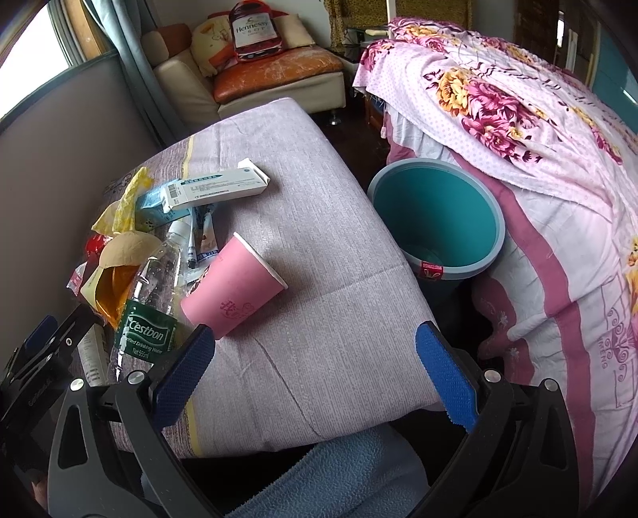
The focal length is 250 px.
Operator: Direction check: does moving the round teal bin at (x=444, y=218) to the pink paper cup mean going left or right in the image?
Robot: left
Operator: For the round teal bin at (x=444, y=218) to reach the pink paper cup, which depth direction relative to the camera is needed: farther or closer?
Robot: closer
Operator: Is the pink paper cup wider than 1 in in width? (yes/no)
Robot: yes
